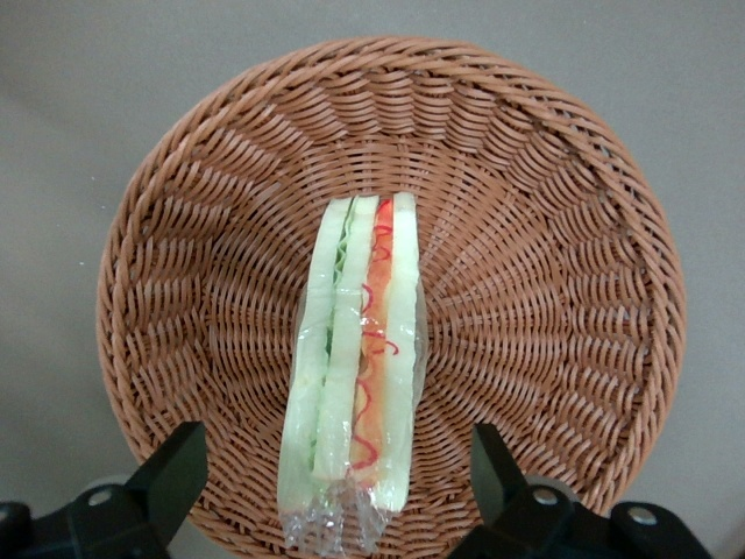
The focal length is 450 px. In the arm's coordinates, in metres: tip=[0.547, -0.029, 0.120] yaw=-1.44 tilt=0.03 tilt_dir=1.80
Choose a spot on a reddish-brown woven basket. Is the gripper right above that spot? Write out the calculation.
Reddish-brown woven basket: at (552, 267)
Where the gripper would land: (342, 427)
Offset right in the image ≈ 0.110 m
Offset up in the image ≈ 0.044 m
Image right, in the arm's axes = (cos(yaw), sin(yaw)) = (cos(-1.44), sin(-1.44)) = (0.130, -0.991)
Image up, in the arm's axes = (-sin(yaw), cos(yaw)) = (0.991, 0.130)
Move = offset right · image right + offset up · image up = 0.110 · (0.130, -0.991) + 0.044 · (0.991, 0.130) = (0.058, -0.103) m
New position = tip + move = (0.547, -0.029) + (0.058, -0.103) = (0.605, -0.132) m
Length of the move = √(0.058² + (-0.103)²) = 0.118 m
Lined up (within 0.02 m)? 0.118 ≥ 0.02, so no
